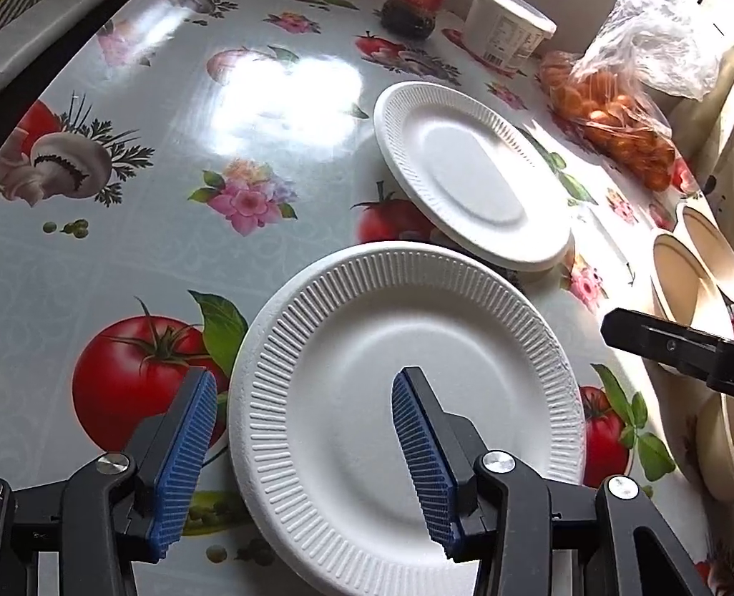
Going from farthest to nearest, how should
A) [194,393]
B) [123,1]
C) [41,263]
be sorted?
1. [123,1]
2. [41,263]
3. [194,393]

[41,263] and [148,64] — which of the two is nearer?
[41,263]

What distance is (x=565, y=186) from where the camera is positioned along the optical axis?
37.8 cm

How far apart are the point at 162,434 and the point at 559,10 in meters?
0.824

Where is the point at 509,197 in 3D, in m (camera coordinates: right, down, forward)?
(0.111, -0.075, 0.320)

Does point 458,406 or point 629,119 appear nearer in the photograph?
point 458,406

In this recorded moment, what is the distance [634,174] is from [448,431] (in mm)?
554

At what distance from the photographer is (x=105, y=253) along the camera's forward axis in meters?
0.183

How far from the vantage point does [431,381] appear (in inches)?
8.23

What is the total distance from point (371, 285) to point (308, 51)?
25.6 centimetres

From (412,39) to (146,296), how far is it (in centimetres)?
43.0

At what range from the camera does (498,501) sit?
0.075 m

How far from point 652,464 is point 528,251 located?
0.584 ft

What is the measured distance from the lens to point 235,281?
20.3cm

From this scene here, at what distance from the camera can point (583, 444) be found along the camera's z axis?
19.8 centimetres

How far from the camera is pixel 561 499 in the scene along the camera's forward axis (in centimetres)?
7.7

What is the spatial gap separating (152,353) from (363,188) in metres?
0.162

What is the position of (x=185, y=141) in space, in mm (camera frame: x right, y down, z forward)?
(-108, -95, 238)

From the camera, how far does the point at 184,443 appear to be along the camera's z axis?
0.087 m

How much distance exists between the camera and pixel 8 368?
13.8 centimetres

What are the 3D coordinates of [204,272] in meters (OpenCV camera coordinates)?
(-0.077, -0.012, 0.199)

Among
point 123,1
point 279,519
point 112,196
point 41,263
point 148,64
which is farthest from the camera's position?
point 123,1
